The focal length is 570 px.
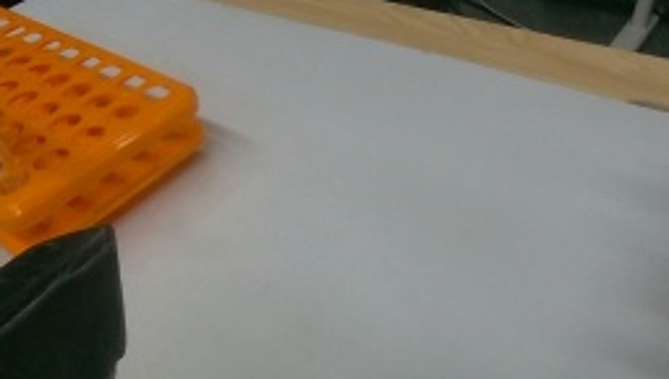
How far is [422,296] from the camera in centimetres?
25.9

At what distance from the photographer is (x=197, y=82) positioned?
41.8cm

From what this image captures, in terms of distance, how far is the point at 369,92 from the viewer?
38.4 centimetres

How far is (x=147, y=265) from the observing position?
29.0cm

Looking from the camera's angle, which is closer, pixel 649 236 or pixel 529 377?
pixel 529 377

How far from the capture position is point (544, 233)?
0.278 meters

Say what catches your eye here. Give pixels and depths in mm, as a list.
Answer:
- orange rack (87, 126): 304 mm

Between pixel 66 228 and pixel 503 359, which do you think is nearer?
pixel 503 359

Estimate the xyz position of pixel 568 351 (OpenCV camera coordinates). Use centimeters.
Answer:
(9.7, 6.7, 23.1)

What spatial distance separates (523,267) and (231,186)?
0.544 feet

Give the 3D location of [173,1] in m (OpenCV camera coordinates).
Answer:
(-0.146, -0.171, 0.525)

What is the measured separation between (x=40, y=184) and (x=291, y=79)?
7.49 inches

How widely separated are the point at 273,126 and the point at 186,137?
59 mm

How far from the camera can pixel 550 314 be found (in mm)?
245

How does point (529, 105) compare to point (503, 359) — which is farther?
point (529, 105)

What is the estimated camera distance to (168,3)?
1.716 feet

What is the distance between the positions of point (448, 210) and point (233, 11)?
29.6 centimetres

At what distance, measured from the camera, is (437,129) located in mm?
348
